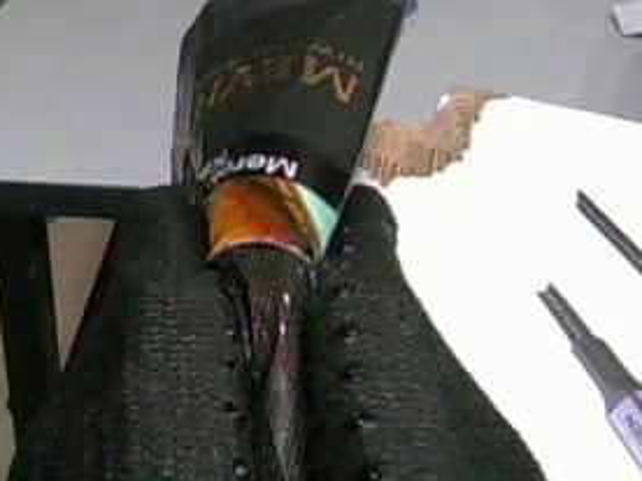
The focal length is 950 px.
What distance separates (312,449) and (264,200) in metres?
0.029

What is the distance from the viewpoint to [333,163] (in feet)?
0.321

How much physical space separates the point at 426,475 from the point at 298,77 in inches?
2.08

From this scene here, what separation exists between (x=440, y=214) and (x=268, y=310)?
0.071 meters

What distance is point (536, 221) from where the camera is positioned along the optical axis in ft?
0.485

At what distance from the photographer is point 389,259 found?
8.9 centimetres

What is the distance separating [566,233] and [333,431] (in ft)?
0.292

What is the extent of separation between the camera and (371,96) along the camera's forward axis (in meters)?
0.107

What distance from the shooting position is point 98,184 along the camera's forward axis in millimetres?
408

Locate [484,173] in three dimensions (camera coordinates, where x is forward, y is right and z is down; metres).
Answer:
(0.151, 0.025, -0.011)

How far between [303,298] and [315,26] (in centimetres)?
4.2

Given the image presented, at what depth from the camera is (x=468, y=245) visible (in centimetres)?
14.3

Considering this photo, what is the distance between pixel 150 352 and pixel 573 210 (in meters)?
0.097

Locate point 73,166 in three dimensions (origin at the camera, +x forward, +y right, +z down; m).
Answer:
(0.422, -0.114, -0.034)

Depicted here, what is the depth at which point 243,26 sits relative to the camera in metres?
0.113

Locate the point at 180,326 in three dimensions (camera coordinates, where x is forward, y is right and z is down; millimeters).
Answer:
(71, -11, 6)

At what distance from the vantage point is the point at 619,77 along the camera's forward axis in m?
0.519

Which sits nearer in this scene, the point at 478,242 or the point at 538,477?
the point at 538,477

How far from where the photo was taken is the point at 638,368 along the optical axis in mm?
139

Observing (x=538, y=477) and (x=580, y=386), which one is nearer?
(x=538, y=477)
